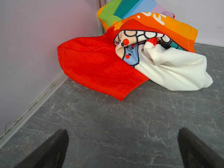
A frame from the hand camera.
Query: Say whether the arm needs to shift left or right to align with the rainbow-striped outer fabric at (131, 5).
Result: right
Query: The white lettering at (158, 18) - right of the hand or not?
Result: yes
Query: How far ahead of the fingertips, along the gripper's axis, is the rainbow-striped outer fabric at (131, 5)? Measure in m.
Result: 0.274
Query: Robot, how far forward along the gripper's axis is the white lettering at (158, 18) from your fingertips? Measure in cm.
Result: 23.5
